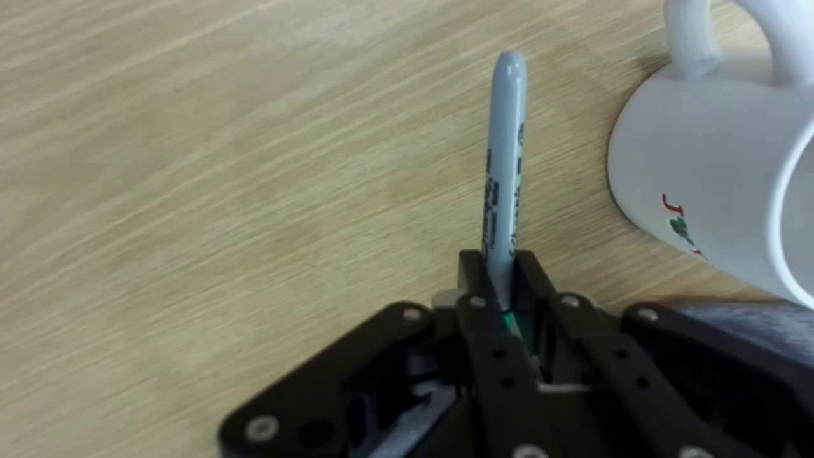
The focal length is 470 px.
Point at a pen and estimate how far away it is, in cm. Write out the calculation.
Position in the image: (507, 107)
Opposite edges: (486, 180), (519, 182)
Span in pixels = √((519 − 486)² + (182 − 180)²) = 33 px
Physical span ≈ 1.1 cm
Depth = focal length × physical span ÷ span in pixels = 470 × 1.1 ÷ 33 = 15.7 cm
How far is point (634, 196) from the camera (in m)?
0.23
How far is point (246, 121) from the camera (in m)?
0.22
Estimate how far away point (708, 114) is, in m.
0.18
